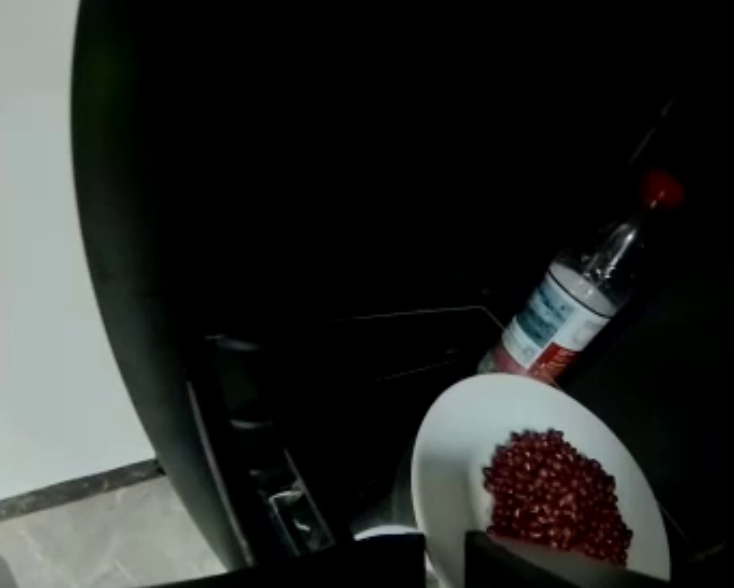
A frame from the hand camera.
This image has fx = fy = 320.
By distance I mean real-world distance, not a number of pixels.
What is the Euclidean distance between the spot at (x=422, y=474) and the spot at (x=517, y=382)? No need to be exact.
3 in
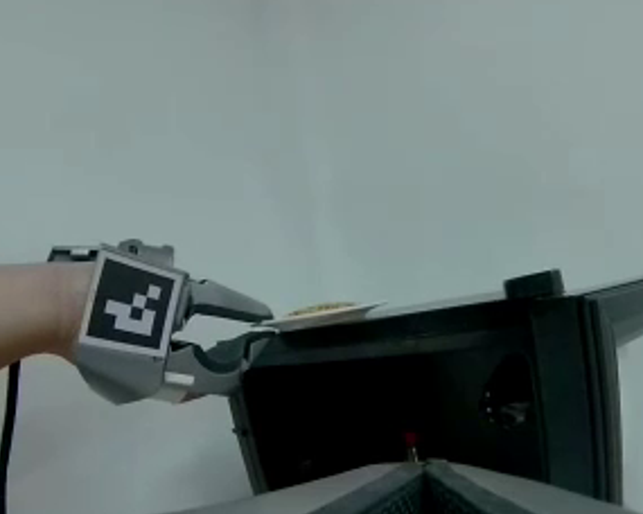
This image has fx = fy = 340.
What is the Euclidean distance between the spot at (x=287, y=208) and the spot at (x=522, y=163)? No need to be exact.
22 in
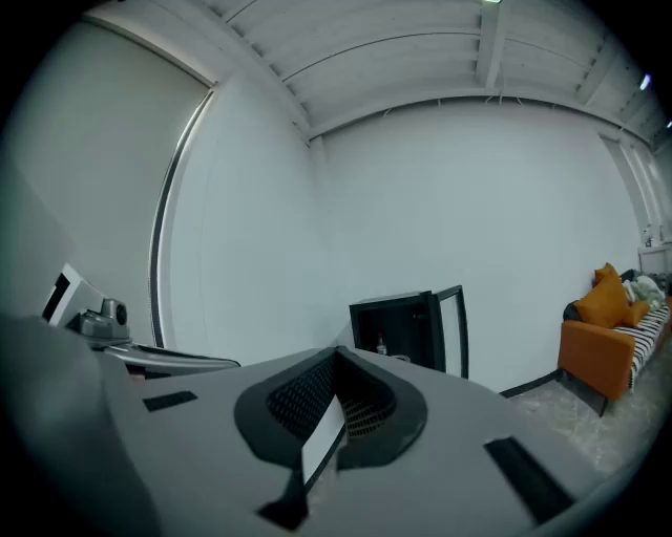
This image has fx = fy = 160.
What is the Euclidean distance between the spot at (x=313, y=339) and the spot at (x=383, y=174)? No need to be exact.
52 in
